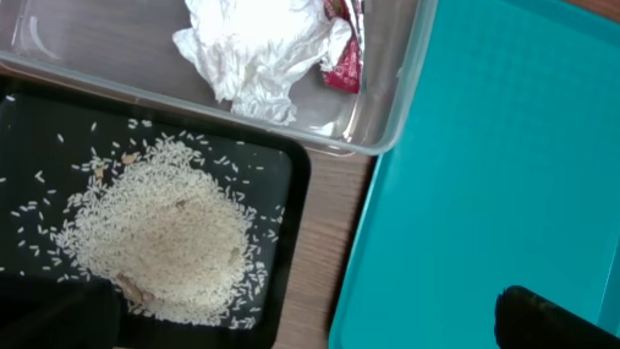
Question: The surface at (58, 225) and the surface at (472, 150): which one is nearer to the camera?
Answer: surface at (58, 225)

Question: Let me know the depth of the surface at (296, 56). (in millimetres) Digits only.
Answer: 327

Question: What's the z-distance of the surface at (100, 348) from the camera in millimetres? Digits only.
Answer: 89

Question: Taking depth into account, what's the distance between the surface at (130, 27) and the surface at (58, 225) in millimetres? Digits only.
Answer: 178

